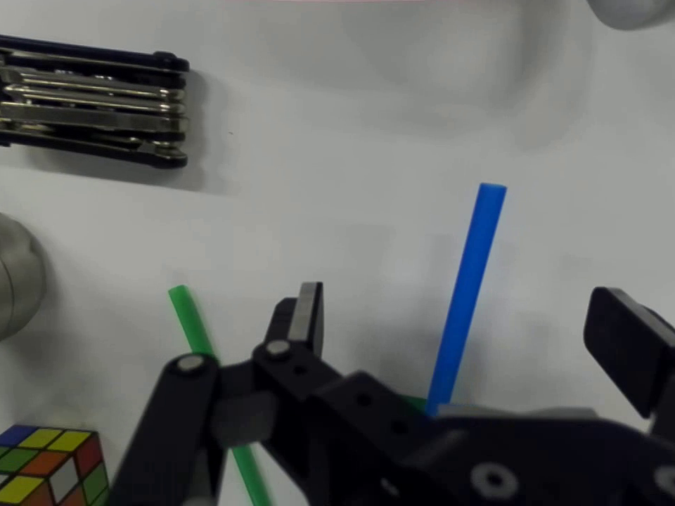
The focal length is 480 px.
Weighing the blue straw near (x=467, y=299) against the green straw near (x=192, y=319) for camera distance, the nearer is the blue straw.
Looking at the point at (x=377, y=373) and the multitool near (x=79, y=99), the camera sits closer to the multitool near (x=79, y=99).
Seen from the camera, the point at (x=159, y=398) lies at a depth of 98 millimeters.
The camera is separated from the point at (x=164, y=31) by 205 millimeters.
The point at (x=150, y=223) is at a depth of 230 millimeters.
